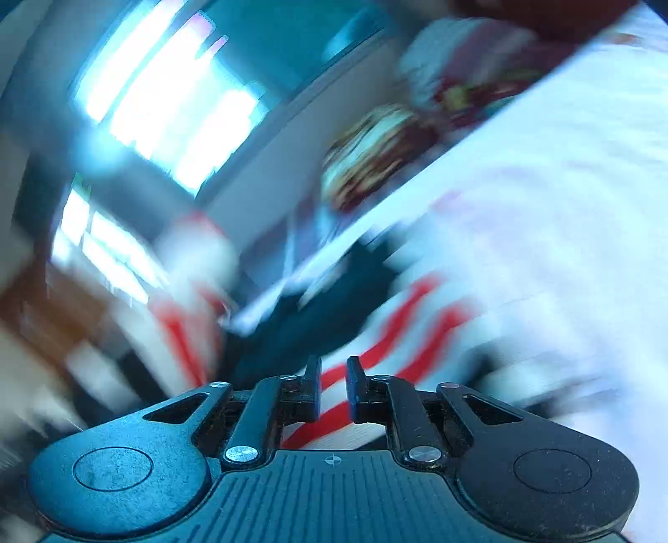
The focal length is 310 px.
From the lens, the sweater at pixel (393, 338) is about 20.9 centimeters away.
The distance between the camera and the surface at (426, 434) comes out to 6.3 centimeters.
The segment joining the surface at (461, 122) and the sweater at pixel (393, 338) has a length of 104.2 centimeters.
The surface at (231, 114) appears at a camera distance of 163.3 centimeters.
